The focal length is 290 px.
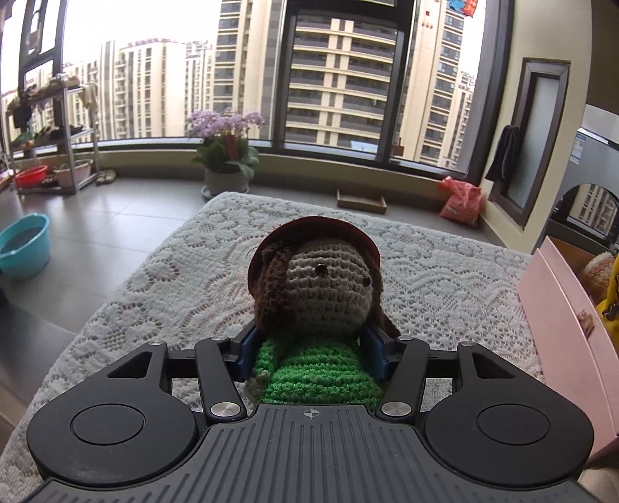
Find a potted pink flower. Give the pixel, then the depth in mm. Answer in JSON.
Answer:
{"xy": [226, 155], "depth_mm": 1442}

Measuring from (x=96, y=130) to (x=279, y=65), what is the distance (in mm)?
1407

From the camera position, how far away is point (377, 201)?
1.711m

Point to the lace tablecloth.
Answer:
[174, 279]

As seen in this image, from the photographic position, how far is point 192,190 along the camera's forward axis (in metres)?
1.632

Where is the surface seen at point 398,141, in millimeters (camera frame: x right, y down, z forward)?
(574, -730, 1717)

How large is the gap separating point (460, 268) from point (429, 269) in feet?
0.132

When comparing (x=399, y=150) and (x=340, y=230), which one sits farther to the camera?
(x=399, y=150)

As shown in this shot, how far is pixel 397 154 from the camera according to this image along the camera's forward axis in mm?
1769

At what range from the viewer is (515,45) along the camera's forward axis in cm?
109.5

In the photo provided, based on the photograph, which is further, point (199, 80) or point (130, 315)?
point (199, 80)

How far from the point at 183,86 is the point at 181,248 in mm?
1874

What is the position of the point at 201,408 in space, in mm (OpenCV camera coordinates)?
(-58, 83, 131)

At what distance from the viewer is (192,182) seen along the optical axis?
1.723 metres

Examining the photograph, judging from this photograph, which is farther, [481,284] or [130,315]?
[481,284]

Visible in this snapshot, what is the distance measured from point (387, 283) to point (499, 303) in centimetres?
11.6

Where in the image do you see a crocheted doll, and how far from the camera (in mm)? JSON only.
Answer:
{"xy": [325, 286], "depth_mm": 113}

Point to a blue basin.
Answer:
[25,250]

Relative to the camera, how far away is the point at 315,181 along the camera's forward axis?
1.789 meters

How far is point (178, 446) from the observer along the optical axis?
4.2cm

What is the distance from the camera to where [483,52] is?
1294mm
